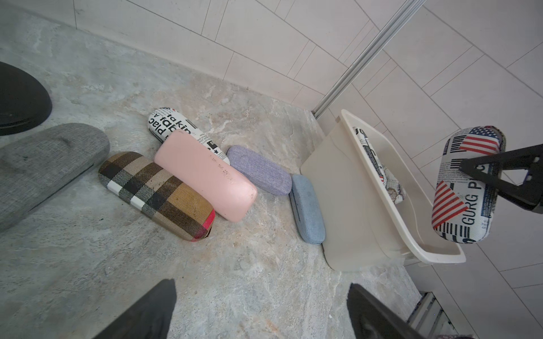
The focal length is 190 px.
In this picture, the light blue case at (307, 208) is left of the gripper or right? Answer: Right
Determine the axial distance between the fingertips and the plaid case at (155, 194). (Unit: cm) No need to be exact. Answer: About 15 centimeters
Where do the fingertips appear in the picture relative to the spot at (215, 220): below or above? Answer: Below
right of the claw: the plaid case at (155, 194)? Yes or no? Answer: No
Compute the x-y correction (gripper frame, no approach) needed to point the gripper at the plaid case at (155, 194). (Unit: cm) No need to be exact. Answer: Left 14 centimeters, then down 4 centimeters
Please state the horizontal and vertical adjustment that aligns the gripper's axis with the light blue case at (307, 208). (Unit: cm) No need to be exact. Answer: Right 9 centimeters, then down 15 centimeters
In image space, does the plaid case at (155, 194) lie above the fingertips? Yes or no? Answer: Yes
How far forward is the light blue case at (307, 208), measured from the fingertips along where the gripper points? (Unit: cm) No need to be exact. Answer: About 27 centimeters
